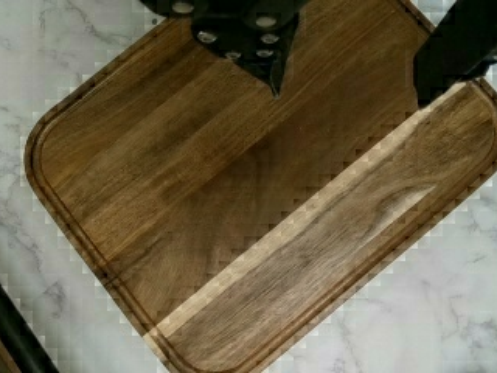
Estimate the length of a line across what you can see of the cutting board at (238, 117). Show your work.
True size: about 31.1 cm
Edges: (162, 24), (370, 278)
Apparent size = sqrt((370 - 162)^2 + (278 - 24)^2) = 328 px
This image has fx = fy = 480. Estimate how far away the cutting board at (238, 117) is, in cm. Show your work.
Distance = focal length * true size / apparent size = 480 * 31.1 / 328 = 45.5 cm
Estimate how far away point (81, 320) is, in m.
0.444
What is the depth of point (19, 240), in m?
0.456
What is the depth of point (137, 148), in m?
0.451
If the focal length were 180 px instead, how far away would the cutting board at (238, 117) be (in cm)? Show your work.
Distance = focal length * true size / apparent size = 180 * 31.1 / 328 = 17.1 cm
